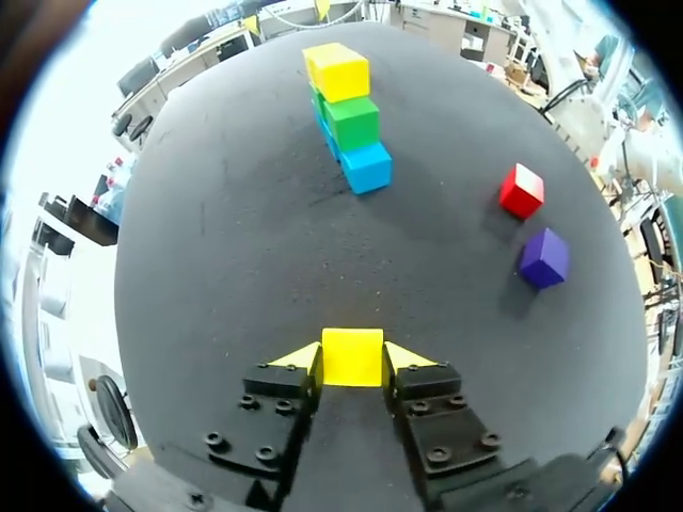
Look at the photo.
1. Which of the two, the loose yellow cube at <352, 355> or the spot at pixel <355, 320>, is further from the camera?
spot at pixel <355, 320>
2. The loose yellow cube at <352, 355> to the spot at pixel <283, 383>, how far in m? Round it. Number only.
0.05
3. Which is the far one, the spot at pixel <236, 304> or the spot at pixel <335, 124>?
spot at pixel <236, 304>
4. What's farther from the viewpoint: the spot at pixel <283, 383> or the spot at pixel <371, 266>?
spot at pixel <371, 266>
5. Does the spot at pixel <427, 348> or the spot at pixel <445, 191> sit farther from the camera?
spot at pixel <445, 191>
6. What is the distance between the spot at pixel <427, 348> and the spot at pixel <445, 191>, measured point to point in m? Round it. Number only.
0.12
